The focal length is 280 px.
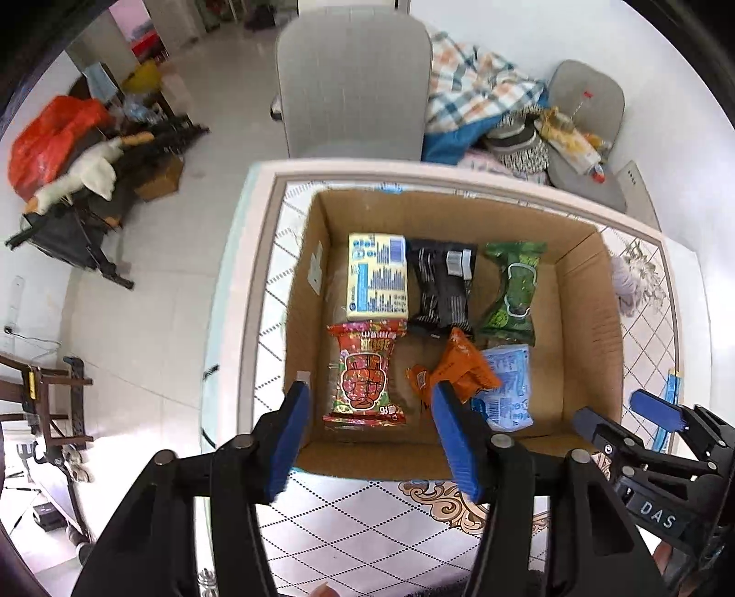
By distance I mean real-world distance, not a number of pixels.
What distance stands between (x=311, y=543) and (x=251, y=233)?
0.411m

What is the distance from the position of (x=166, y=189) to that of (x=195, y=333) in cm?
85.6

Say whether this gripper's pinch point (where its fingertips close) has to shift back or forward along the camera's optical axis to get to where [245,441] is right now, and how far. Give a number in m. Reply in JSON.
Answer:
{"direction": "back", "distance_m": 0.057}

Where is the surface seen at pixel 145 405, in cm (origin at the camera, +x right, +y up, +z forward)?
(-101.8, -42.4, 93.4)

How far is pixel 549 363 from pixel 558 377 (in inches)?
0.95

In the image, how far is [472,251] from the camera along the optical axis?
310 mm

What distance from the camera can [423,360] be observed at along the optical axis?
30.1 cm

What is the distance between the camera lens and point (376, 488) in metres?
0.276

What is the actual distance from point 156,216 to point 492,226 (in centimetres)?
159.4

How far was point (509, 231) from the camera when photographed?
0.273 meters

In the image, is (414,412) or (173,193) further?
(173,193)

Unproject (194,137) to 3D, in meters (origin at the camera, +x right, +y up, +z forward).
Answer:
(-1.067, 1.064, 1.226)

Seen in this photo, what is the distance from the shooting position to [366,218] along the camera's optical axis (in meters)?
0.276

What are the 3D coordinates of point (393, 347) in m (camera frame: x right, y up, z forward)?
(0.025, -0.036, 0.286)

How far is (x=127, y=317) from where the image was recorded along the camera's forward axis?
3.338 feet

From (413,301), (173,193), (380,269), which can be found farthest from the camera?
(173,193)

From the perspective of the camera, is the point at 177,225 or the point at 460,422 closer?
the point at 460,422

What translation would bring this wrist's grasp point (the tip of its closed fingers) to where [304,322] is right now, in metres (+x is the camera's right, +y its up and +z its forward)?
(-0.057, 0.026, 0.117)

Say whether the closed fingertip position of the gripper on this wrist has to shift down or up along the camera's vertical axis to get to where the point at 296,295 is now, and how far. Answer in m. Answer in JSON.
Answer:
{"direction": "up", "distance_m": 0.048}

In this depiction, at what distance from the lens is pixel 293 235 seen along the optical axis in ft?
1.126

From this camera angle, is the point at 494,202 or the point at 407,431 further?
the point at 407,431

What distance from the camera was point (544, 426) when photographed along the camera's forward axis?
0.277m

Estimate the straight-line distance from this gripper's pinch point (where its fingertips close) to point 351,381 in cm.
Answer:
14.2

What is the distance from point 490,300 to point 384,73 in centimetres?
57.8

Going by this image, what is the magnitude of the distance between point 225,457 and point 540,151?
3.541 ft

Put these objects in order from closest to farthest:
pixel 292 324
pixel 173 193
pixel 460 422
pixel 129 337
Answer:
pixel 460 422
pixel 292 324
pixel 129 337
pixel 173 193

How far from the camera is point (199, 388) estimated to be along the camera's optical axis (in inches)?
37.90
